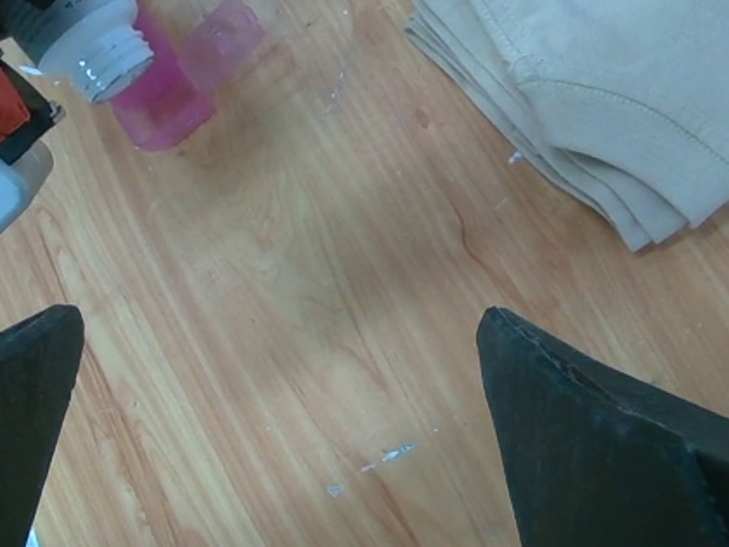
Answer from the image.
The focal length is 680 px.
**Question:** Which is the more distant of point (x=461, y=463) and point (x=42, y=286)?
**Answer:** point (x=42, y=286)

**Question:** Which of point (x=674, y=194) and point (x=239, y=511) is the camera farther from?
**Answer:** point (x=239, y=511)

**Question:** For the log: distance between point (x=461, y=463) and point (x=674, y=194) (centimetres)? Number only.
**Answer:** 13.3

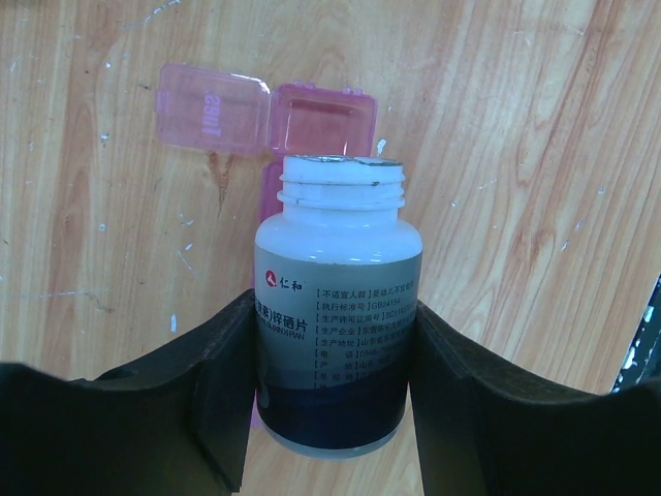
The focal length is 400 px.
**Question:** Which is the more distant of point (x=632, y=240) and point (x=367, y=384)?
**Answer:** point (x=632, y=240)

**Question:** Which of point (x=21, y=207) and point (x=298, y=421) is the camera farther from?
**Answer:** point (x=21, y=207)

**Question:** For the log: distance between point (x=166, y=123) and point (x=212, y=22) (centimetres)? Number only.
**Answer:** 5.2

